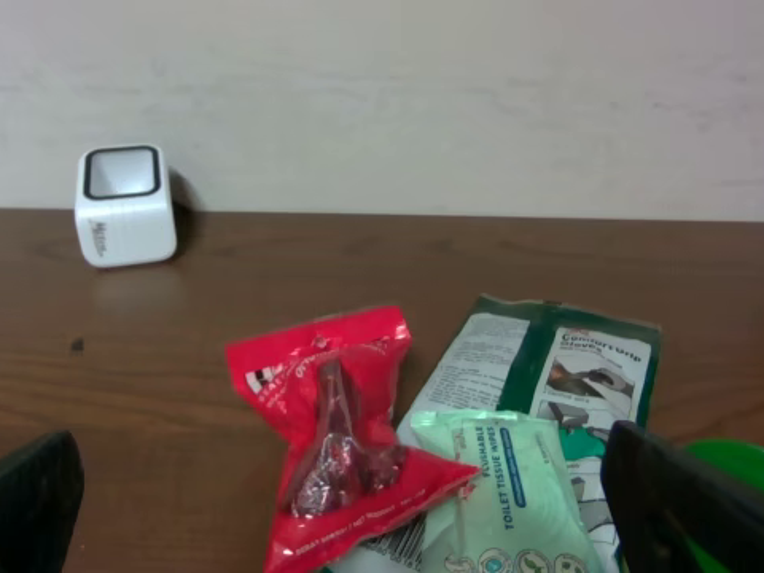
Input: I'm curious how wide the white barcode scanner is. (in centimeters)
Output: 8.4 cm
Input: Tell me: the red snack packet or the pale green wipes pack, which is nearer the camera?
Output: the pale green wipes pack
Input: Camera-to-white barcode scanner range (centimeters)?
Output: 47.2 cm
